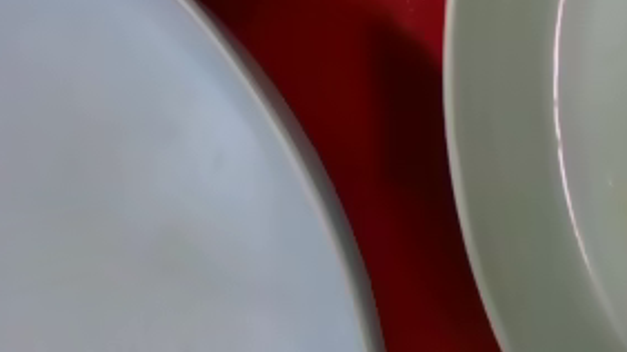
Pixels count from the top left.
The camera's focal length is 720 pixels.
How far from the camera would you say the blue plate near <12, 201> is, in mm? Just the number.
139
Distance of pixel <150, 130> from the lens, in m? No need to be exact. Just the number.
0.12
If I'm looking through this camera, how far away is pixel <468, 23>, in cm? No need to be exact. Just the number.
10
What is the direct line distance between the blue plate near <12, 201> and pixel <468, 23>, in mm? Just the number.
90
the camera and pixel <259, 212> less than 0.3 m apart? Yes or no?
yes
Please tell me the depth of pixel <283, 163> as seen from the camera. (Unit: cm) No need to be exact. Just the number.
11
